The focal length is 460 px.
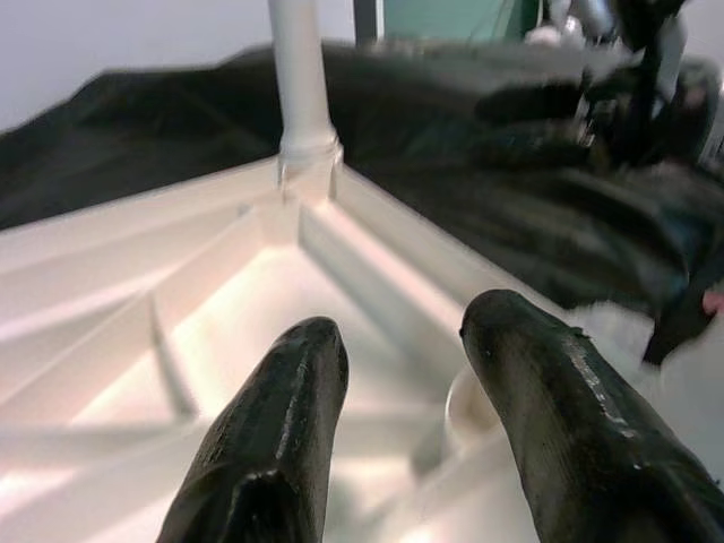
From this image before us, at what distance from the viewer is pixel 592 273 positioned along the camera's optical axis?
0.940 feet

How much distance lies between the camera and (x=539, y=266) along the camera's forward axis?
0.292 meters

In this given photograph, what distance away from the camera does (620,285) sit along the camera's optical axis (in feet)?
0.918

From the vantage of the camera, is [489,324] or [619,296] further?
[619,296]

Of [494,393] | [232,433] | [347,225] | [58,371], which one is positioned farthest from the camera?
[347,225]

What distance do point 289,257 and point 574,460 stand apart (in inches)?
9.74

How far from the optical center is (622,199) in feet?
1.090

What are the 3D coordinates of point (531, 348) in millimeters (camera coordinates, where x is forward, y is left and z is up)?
(74, -27, -13)

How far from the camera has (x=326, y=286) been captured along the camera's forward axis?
270mm

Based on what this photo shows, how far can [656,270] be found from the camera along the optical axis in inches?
11.33

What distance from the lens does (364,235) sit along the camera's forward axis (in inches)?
11.22

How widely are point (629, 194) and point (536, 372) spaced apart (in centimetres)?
32.0

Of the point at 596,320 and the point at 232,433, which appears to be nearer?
the point at 232,433

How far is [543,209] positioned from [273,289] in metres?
0.199

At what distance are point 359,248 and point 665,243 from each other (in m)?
0.206

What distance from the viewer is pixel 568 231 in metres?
0.314

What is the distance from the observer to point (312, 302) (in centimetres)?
25.8

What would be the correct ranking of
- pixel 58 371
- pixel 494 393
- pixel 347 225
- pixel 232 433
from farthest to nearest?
1. pixel 347 225
2. pixel 58 371
3. pixel 494 393
4. pixel 232 433

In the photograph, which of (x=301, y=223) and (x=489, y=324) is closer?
(x=489, y=324)

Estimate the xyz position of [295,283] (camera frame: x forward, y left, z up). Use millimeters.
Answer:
(273, 42, -7)

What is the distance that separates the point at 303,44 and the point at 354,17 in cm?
59.2

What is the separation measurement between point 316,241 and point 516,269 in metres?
0.128

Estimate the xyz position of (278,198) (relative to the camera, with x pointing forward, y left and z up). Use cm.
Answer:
(32.1, 6.1, 5.1)
